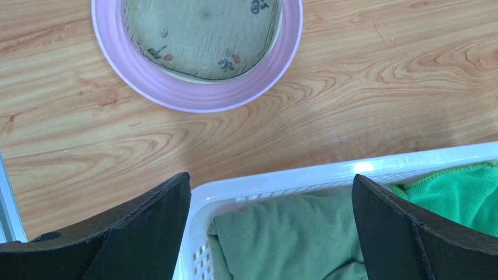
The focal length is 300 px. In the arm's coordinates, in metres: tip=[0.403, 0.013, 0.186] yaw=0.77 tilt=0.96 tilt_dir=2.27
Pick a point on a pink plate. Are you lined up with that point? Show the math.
Pink plate: pixel (186, 96)
Spot straight below the gripper: (262, 179)
Error right in the image ≈ -0.069 m
Error up in the image ≈ 0.077 m
Image right, in the arm's axes = (cos(yaw), sin(yaw)) = (cos(0.77), sin(0.77)) = (0.718, 0.696)
Image up, in the arm's axes = (-sin(yaw), cos(yaw)) = (-0.696, 0.718)
Move = error right × image right + error up × image up = -0.069 × (0.718, 0.696) + 0.077 × (-0.696, 0.718) = (-0.103, 0.007) m
Goal = tip + move = (0.403, 0.013) + (-0.103, 0.007) = (0.300, 0.020) m
Length of the move = √((-0.103)² + 0.007²) = 0.103 m
Lined up (within 0.02 m)? 0.103 ≥ 0.02, so no
